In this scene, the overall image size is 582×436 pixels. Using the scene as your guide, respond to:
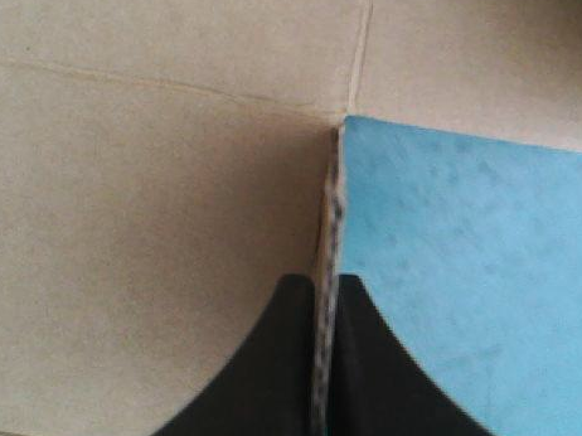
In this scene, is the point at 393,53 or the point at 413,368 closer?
the point at 413,368

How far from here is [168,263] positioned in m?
0.192

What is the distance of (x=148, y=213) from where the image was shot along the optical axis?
7.43 inches

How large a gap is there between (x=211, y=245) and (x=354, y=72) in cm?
6.8

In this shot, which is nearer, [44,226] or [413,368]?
[413,368]

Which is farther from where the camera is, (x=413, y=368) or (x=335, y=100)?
(x=335, y=100)

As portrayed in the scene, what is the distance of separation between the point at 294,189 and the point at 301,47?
0.043 metres

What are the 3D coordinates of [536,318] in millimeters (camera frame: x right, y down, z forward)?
(77, 31, 198)

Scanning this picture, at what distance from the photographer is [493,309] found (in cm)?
19.6

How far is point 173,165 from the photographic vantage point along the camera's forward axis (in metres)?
0.186

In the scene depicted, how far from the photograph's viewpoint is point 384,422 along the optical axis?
74mm

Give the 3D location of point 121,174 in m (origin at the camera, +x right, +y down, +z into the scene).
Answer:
(-0.050, -0.013, 0.186)

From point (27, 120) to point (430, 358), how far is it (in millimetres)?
139

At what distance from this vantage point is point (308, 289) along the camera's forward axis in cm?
11.2

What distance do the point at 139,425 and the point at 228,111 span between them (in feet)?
0.328

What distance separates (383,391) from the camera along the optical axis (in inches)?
3.20

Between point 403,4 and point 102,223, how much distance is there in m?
0.111

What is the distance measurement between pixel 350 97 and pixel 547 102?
0.062 meters

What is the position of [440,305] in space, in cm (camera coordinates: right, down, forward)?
(4.6, 2.7, 19.4)

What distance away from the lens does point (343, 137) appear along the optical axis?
7.21 inches

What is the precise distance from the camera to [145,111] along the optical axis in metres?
0.182
